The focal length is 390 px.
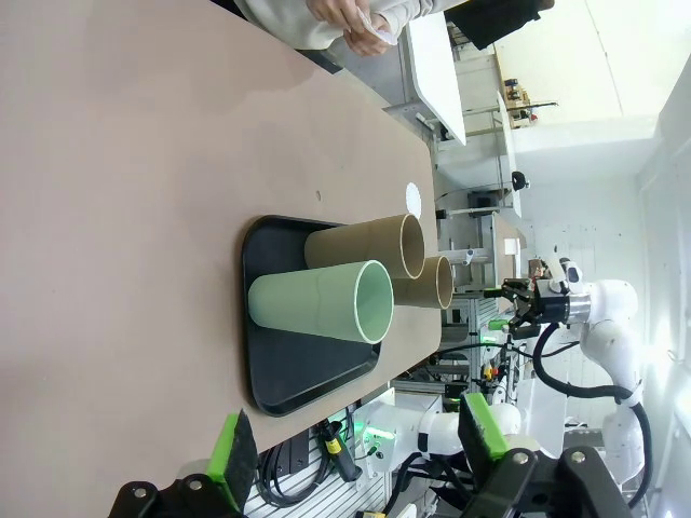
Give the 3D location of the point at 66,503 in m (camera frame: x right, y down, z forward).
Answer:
(-0.253, 0.219, 0.237)

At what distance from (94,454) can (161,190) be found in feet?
0.887

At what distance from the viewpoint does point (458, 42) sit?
435.1cm

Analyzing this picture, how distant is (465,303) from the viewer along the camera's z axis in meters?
2.547

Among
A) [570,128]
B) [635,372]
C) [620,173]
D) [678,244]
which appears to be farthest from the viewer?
[620,173]

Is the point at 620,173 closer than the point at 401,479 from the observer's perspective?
No

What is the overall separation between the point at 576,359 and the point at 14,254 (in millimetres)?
5692

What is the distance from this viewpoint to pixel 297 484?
731 mm

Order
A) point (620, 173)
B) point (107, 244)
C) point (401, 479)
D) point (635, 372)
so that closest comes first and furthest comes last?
point (107, 244) < point (635, 372) < point (401, 479) < point (620, 173)

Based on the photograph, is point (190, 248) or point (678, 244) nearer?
point (190, 248)

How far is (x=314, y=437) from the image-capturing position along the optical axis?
78.1 cm

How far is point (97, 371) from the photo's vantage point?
0.964 feet

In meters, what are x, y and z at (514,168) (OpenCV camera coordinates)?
(1.706, -0.948, 3.630)

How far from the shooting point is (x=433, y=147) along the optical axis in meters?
3.978

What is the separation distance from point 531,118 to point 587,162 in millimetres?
828

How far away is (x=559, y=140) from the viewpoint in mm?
3471

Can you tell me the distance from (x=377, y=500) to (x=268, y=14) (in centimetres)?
125.4

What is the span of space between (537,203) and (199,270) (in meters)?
5.169

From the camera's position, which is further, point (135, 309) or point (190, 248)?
point (190, 248)

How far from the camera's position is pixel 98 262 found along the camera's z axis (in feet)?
0.999

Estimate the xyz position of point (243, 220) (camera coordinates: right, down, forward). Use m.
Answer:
(-0.125, -0.051, 0.467)

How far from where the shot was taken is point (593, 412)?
14.863 ft

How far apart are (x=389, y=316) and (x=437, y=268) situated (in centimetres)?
18.9
